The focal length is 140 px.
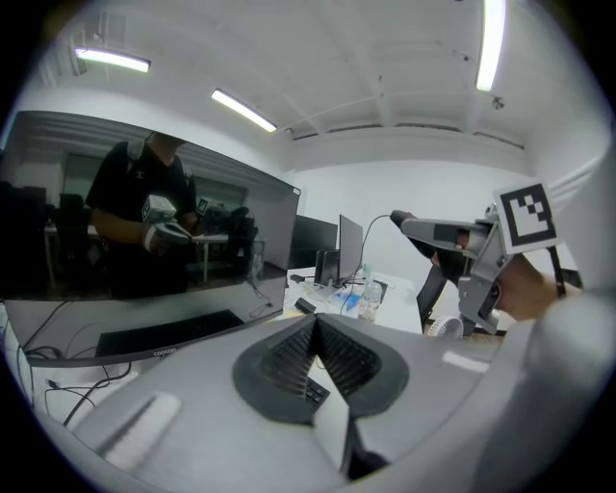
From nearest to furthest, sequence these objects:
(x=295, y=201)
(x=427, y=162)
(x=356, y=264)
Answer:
(x=295, y=201) < (x=356, y=264) < (x=427, y=162)

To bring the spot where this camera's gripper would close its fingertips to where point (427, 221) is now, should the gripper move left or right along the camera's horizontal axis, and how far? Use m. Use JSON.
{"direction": "right", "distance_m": 0.129}

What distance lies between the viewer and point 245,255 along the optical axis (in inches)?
11.22

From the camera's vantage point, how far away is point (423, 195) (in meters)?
1.771

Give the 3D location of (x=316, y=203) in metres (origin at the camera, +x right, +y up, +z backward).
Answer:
(0.122, 0.821, -2.833)

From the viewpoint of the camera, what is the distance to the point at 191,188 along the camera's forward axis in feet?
0.586

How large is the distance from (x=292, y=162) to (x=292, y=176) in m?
1.006

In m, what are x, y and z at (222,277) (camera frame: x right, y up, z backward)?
(-0.167, -0.064, -0.249)

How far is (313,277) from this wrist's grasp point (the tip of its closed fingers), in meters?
0.932

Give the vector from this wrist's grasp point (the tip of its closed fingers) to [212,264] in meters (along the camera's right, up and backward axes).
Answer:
(-0.184, 0.018, -0.120)

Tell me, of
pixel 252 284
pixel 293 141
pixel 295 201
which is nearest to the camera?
pixel 252 284

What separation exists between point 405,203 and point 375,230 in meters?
0.623

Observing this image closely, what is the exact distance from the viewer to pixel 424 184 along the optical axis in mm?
1749

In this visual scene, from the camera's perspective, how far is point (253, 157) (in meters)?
2.709

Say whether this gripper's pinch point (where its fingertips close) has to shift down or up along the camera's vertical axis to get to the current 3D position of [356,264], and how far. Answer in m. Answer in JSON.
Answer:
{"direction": "down", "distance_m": 0.095}

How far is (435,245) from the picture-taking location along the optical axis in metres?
0.133

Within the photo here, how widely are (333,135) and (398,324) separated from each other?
3524 mm

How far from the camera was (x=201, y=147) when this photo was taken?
0.173 metres

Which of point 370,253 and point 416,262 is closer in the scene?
point 416,262

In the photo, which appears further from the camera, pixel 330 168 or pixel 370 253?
pixel 330 168

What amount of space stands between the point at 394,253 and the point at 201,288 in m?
2.305

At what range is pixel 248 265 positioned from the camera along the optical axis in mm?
294

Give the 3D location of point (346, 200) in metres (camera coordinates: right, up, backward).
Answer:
(0.642, 0.783, -2.483)

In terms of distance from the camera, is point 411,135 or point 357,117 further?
point 357,117

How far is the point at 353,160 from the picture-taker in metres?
2.442

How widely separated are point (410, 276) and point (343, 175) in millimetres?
2090

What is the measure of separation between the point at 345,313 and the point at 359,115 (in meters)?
3.403
